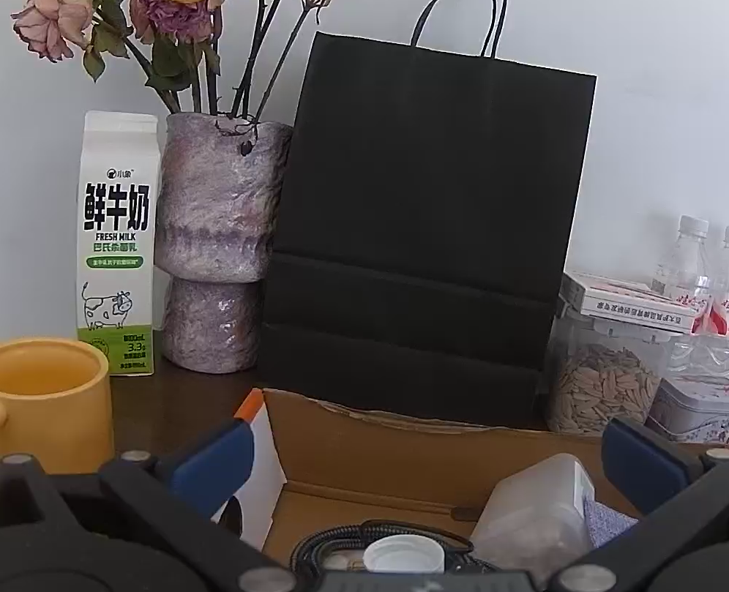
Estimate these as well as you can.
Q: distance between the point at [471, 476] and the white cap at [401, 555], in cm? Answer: About 15.7cm.
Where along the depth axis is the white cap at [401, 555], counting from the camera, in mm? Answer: About 185mm.
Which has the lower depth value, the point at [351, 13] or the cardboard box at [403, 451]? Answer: The cardboard box at [403, 451].
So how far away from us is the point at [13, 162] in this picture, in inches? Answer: About 24.0in.
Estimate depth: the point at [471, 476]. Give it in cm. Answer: About 33.1cm.
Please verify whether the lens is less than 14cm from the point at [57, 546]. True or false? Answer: True.
